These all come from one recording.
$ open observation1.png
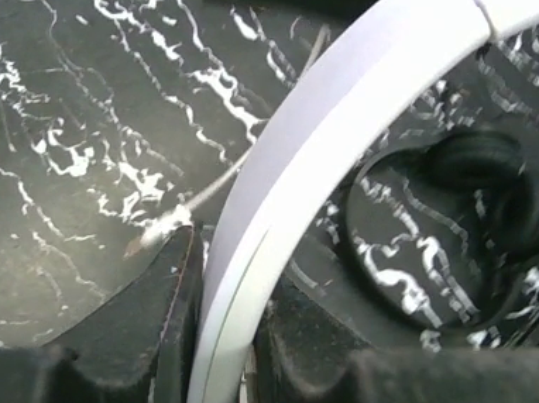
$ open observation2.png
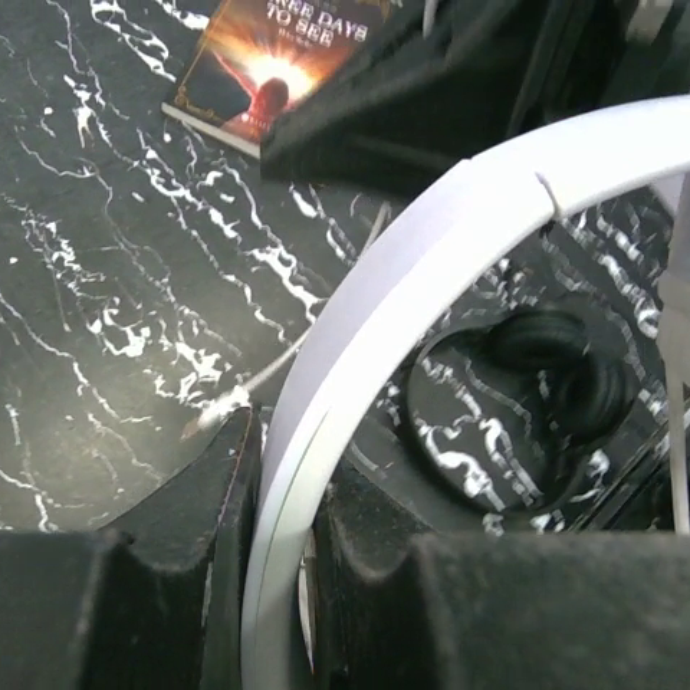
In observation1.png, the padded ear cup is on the right.
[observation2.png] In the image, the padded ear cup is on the right.
